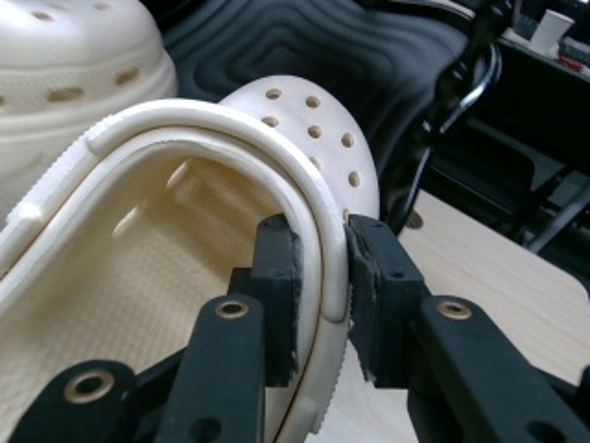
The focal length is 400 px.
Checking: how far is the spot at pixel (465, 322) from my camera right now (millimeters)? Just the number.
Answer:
69
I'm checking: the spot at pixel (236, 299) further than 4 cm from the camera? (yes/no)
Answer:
yes
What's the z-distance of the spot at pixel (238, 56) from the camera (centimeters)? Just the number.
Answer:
35
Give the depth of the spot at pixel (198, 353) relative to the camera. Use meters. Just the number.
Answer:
0.06
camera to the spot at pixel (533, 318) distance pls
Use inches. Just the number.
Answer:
18
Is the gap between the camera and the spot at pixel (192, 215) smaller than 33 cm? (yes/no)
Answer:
yes
